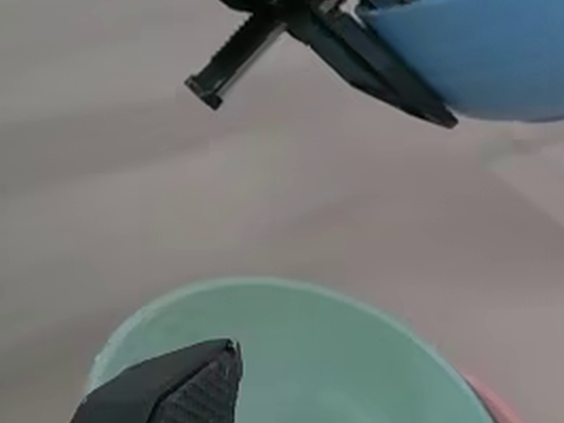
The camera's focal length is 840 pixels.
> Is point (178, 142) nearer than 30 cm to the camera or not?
no
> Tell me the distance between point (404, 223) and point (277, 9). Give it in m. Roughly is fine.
0.17 m
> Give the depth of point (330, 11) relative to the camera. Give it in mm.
285 mm
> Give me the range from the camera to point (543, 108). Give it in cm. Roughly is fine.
27 cm
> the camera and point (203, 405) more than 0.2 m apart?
no
